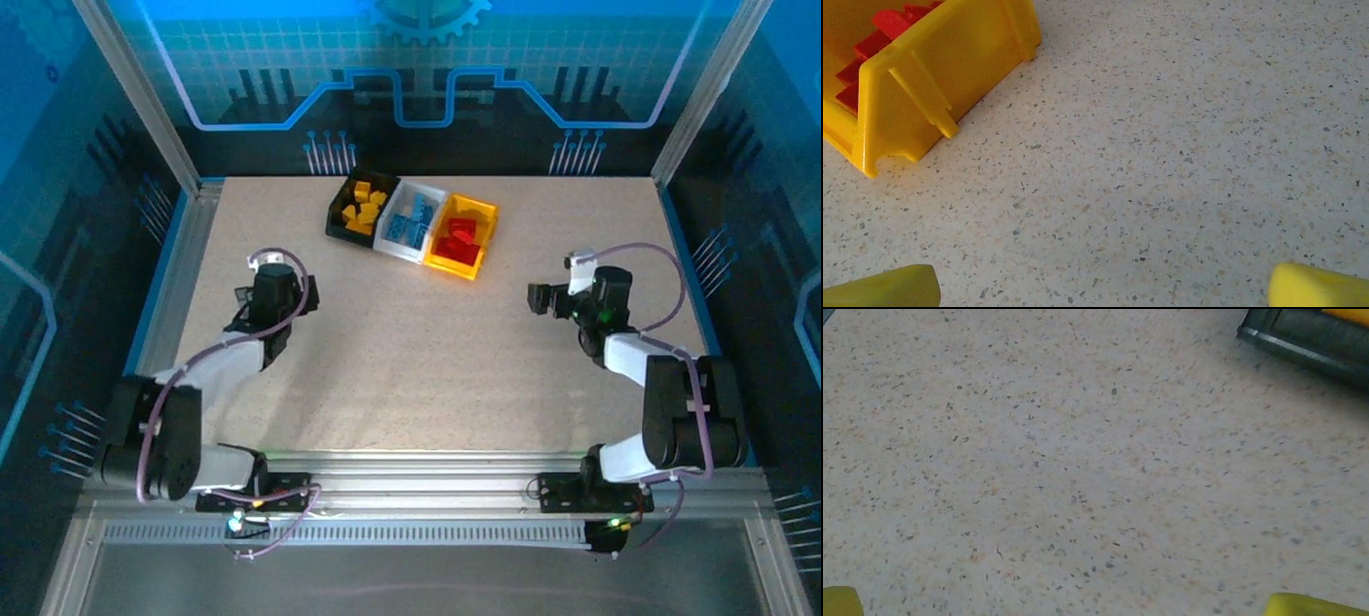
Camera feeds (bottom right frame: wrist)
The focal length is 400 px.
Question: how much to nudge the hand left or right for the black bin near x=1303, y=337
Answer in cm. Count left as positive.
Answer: -13.3

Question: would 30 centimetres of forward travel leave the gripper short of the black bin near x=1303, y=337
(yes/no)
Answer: No.

